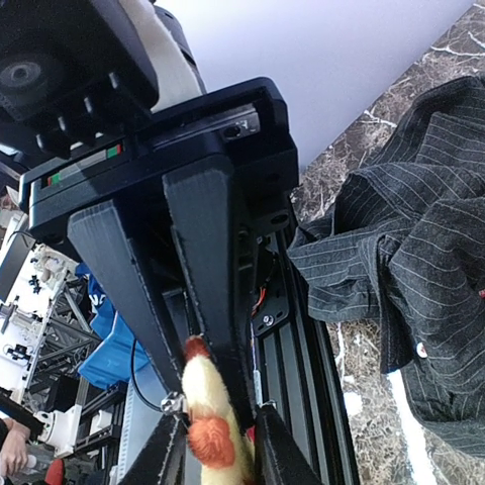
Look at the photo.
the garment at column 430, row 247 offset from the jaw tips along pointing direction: 92mm.
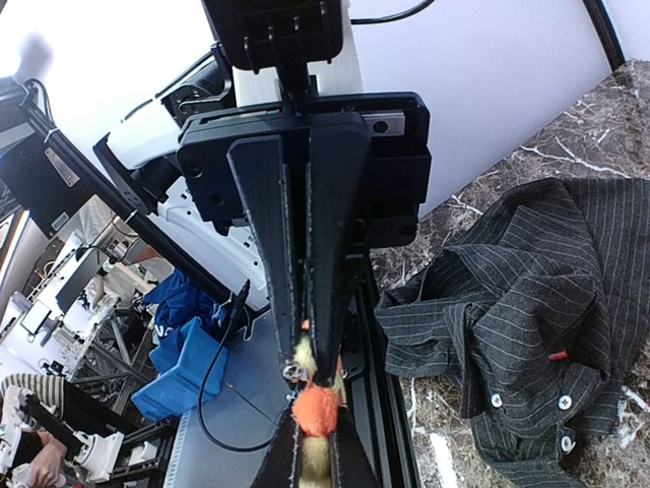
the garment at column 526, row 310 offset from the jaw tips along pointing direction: 106mm.
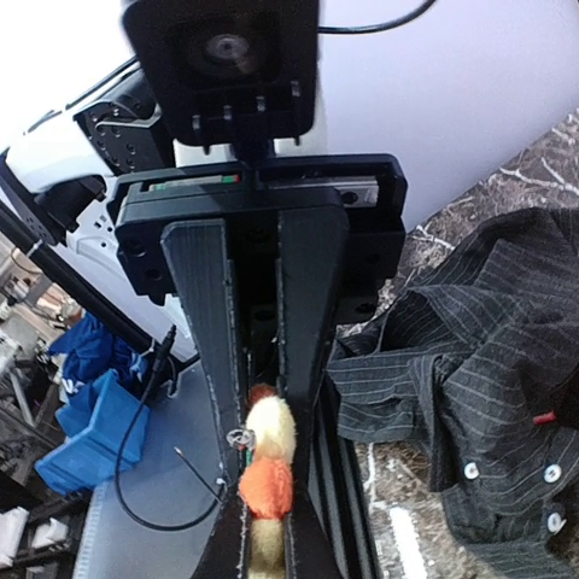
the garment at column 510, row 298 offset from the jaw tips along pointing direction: 209mm.
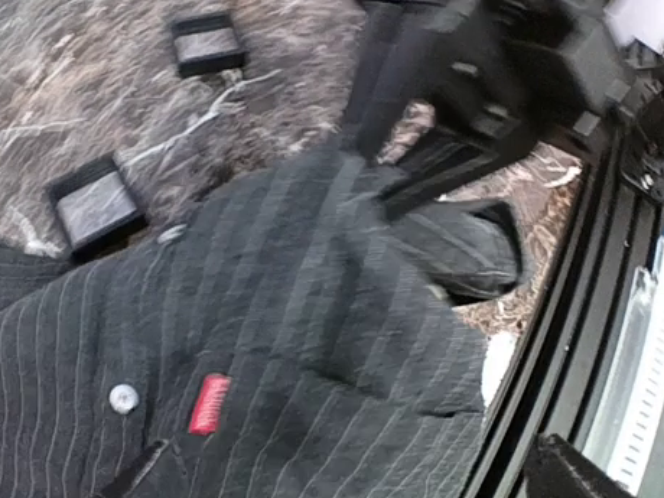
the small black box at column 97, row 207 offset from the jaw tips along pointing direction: 276mm.
